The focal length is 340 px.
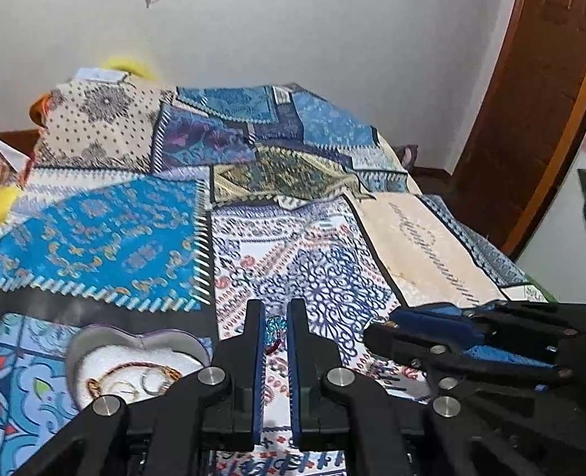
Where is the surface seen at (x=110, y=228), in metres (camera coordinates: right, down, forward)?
(-0.191, -0.008, 0.320)

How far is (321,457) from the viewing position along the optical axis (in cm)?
16.2

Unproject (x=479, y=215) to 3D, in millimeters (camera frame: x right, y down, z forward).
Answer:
(1201, -134, 1962)

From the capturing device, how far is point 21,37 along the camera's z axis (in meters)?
0.90

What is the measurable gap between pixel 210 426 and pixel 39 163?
617 millimetres

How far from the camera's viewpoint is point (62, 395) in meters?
0.18

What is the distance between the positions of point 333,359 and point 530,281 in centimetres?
44.5

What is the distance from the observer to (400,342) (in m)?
0.17

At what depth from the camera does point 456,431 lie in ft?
0.19

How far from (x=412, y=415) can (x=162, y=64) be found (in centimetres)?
155.3

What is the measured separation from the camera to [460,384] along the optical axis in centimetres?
11.7

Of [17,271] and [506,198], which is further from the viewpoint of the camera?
[506,198]

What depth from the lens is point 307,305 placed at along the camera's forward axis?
10.37 inches

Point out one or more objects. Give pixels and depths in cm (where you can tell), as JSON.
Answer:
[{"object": "heart-shaped purple tin", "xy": [94, 344], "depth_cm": 20.4}, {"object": "wooden door", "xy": [549, 50]}]

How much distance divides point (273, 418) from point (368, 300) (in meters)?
0.13

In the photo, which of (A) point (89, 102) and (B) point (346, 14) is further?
(B) point (346, 14)

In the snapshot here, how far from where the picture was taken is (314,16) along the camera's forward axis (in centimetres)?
134.4

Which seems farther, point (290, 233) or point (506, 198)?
point (506, 198)
